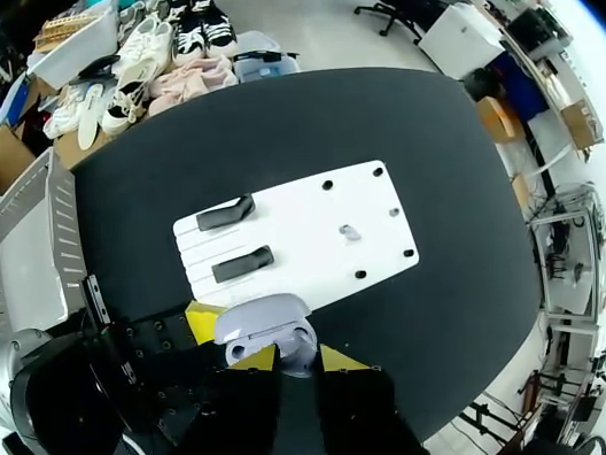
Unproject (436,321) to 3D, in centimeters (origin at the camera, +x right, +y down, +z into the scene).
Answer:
(21.2, 14.1, 31.9)

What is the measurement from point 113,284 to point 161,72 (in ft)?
2.194

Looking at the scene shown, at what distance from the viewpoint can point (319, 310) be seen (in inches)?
11.41

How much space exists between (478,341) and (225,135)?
0.554m

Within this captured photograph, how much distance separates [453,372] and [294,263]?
351mm

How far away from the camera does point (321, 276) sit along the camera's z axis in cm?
29.0

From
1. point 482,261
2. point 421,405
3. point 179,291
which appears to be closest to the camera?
point 179,291

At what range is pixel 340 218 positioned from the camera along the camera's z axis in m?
0.307

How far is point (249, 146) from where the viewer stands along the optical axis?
314mm

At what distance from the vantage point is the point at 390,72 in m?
0.397

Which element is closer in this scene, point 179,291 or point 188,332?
point 188,332

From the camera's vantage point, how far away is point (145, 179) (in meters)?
0.281

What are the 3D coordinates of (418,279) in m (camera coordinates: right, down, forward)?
(0.171, 0.073, 0.323)

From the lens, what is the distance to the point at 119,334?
0.320 feet

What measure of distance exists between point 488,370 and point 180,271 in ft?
1.950

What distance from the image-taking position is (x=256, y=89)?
13.19 inches

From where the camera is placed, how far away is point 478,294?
344mm

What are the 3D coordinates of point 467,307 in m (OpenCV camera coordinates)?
(0.290, 0.130, 0.335)

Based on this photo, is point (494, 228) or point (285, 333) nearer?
point (285, 333)

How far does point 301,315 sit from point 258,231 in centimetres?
19.3

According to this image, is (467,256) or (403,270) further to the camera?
(467,256)

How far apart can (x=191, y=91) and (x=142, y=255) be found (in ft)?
1.461

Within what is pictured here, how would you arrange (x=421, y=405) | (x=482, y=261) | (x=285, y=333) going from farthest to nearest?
(x=482, y=261) → (x=421, y=405) → (x=285, y=333)
